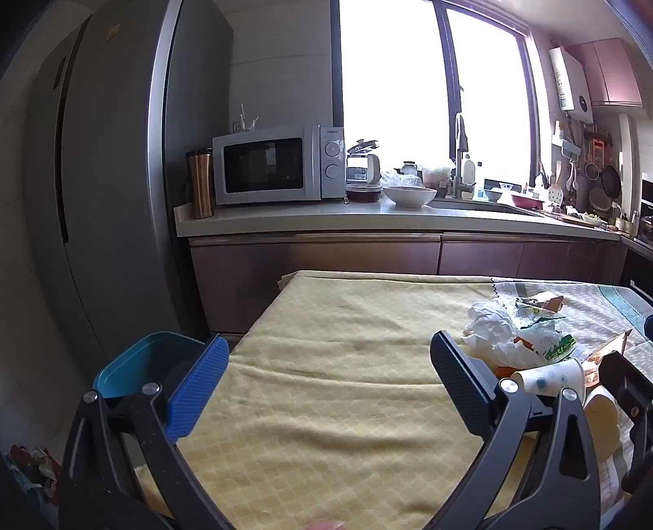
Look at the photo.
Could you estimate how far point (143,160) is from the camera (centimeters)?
45.8 cm
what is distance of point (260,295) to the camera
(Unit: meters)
0.696 m
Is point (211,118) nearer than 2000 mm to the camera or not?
yes
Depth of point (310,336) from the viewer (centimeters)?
29.8 cm
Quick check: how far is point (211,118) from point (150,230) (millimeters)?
555 mm
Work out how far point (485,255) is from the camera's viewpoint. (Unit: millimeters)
666 mm
